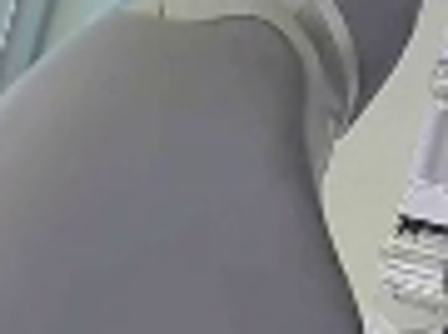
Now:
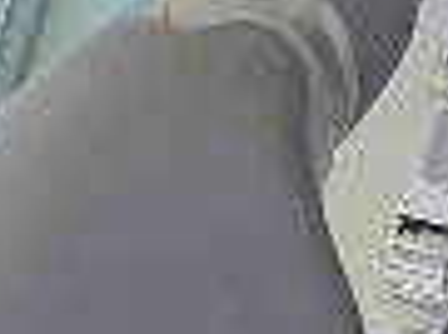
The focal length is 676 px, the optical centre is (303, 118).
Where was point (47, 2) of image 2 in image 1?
out of view
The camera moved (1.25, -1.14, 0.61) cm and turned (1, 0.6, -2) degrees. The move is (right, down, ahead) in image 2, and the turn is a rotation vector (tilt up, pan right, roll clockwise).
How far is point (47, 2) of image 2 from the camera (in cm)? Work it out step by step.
Same point in image 1: out of view, so can't triangulate
Depth ≈ 175.3 cm
